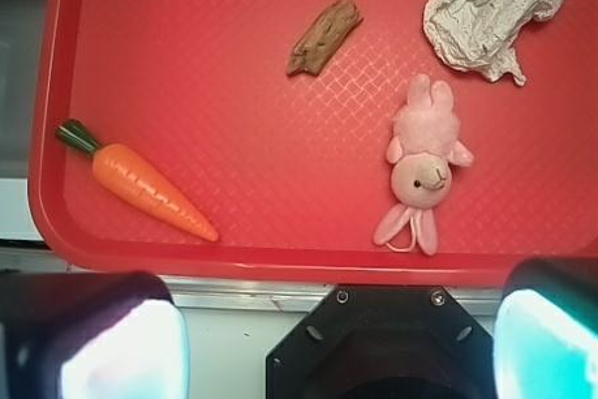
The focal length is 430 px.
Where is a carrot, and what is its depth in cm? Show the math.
Location: (143, 185)
Endpoints: (63, 124), (208, 240)
Size in the image = sqrt((208 - 63)**2 + (240 - 124)**2) = 186 px
Real size ~ 12.3 cm
Distance from the camera = focal length * real size / size in the image = 430 * 12.3 / 186 = 28.4 cm
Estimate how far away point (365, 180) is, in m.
0.287
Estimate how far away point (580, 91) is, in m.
0.288
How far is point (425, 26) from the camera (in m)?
0.291
